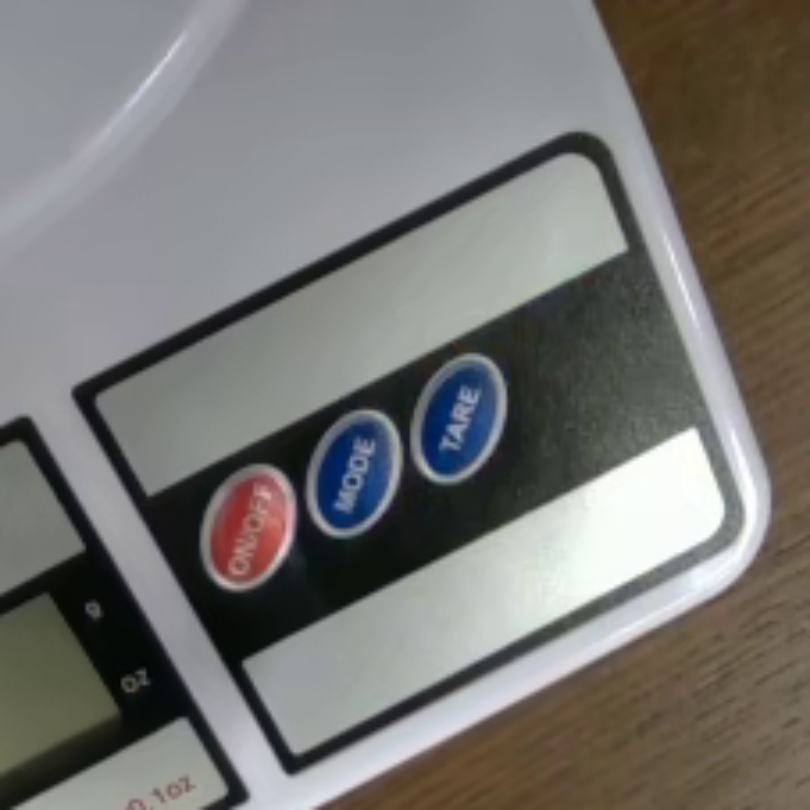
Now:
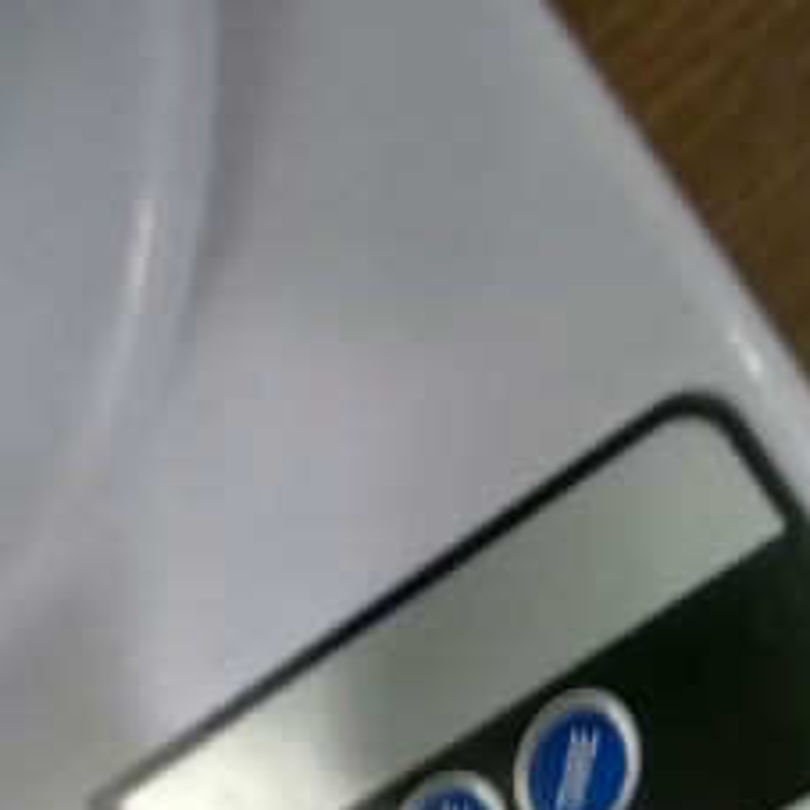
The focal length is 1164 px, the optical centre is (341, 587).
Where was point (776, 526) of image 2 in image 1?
[623, 247]
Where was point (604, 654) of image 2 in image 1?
[492, 328]
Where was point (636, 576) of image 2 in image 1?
[524, 270]
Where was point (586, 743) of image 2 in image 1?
[469, 399]
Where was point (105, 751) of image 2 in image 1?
[93, 349]
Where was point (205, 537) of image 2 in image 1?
[216, 178]
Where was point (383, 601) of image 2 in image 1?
[342, 256]
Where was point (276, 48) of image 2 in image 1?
out of view
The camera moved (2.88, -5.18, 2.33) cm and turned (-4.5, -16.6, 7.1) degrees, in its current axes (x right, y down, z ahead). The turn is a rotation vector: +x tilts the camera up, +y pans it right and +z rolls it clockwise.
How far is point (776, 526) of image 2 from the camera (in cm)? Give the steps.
In image 1: (623, 247)
Lens distortion: small
Corrected for the turn = (623, 247) rotated by (4.5, 16.6, -7.1) degrees = (973, 36)
Disparity in y = 36 - 526 = -490 px
Pixels from centre = 36 - 587 = -551 px
Depth = (focal length * move down - pixels from centre * move ahead) / disparity = (1164 * (-5.18) - (-551) * 2.33) / (-490) = (-6029.52 - (-1283.83)) / (-490) = -4745.69 / (-490) = 9.7 cm
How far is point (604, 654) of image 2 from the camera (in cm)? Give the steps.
In image 1: (492, 328)
Lens distortion: small
Corrected for the turn = (492, 328) rotated by (4.5, 16.6, -7.1) degrees = (822, 163)
Disparity in y = 163 - 654 = -491 px
Pixels from centre = 163 - 587 = -424 px
Depth = (focal length * move down - pixels from centre * move ahead) / disparity = (1164 * (-5.18) - (-424) * 2.33) / (-491) = (-6029.52 - (-987.92)) / (-491) = -5041.6 / (-491) = 10.3 cm
